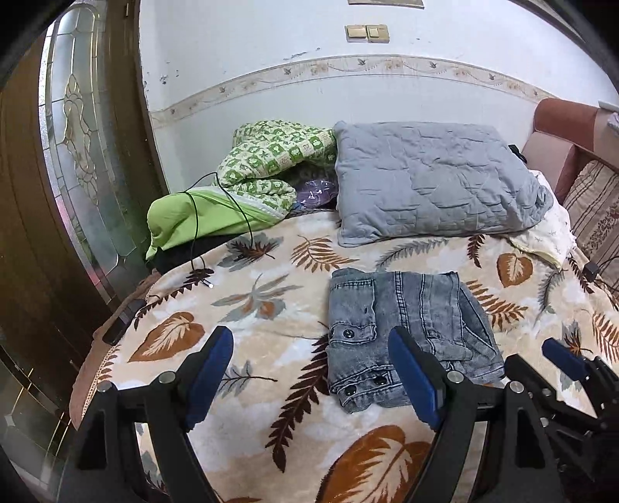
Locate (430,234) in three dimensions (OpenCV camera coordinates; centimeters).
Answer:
(30.9, -4.7, 55.2)

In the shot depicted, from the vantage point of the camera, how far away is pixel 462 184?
1.596 ft

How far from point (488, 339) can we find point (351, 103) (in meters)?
0.905

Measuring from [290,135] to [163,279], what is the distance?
0.555 meters

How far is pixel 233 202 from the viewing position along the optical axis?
1.874 feet

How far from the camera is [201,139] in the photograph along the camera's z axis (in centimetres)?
95.5

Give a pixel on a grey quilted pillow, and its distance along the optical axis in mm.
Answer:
[430, 186], 507 mm

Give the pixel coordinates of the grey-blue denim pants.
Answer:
[403, 321]

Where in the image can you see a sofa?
(569, 151)

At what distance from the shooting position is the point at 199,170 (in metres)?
1.040

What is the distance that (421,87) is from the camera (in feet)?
2.326

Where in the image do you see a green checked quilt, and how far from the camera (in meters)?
(267, 162), 0.621 meters

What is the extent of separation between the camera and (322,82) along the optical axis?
2.534ft

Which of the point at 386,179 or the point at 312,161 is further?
the point at 312,161

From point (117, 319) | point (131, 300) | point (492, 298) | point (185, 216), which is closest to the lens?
point (492, 298)

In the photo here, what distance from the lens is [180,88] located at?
0.818m

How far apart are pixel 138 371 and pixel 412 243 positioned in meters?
0.636

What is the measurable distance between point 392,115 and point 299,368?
931 millimetres

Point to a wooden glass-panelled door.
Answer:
[74, 166]

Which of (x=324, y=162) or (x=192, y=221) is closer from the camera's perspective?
(x=192, y=221)

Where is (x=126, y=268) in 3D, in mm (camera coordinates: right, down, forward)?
(-767, 58, 778)

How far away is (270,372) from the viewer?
0.951 feet

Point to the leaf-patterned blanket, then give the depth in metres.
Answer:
[248, 309], 0.414 metres
